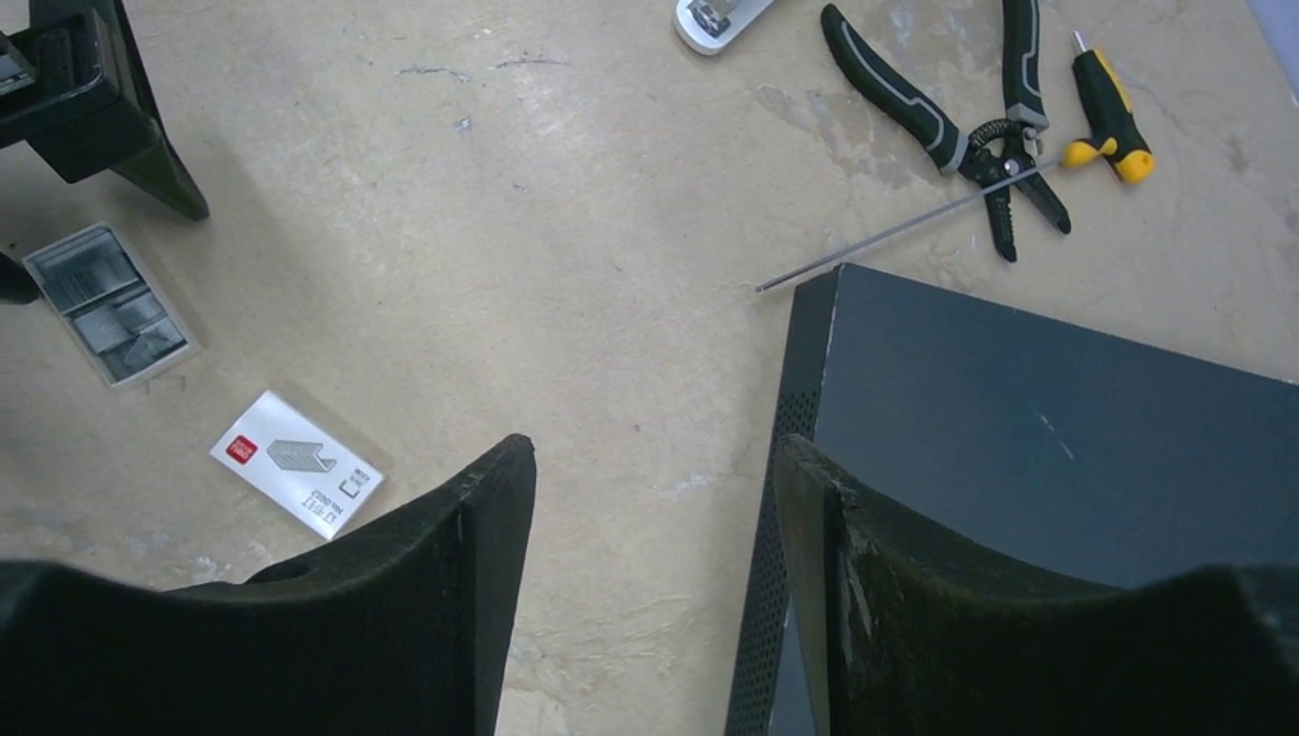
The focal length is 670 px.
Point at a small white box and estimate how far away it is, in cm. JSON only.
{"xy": [278, 451], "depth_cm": 24.6}
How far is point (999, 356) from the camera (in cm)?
29.5
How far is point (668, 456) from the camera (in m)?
0.299
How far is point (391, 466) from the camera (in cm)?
27.0
